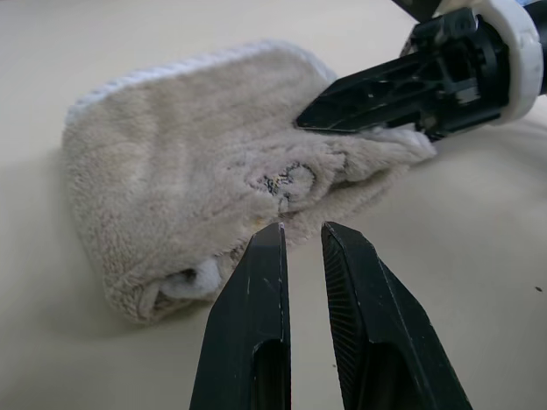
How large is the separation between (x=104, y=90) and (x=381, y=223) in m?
0.16

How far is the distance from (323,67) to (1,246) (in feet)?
0.61

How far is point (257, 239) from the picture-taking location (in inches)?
3.35

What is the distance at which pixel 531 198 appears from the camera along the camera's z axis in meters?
0.20

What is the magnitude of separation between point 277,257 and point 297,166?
7.9 centimetres

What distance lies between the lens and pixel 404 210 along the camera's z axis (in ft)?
0.60

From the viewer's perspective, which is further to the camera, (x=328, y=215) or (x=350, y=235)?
(x=328, y=215)

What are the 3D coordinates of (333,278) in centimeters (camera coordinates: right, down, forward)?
(1.4, 1.8, 8.3)

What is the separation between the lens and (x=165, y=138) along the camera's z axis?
170 mm

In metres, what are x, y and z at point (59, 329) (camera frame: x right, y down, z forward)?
(-0.081, 0.047, 0.128)

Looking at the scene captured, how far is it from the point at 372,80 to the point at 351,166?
0.04 meters

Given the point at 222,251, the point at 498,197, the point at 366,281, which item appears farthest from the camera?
the point at 498,197

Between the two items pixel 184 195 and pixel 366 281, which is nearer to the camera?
pixel 366 281

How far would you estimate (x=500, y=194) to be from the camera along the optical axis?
0.20 meters

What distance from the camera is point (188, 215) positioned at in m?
0.13

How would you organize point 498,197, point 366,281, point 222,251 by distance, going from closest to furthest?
point 366,281 < point 222,251 < point 498,197

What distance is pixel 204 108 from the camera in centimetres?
18.1

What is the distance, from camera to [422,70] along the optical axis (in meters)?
0.16

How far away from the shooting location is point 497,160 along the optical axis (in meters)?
0.22

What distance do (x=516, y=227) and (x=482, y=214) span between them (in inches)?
0.72

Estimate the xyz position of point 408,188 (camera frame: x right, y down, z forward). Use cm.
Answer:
(7.6, -0.9, 19.4)
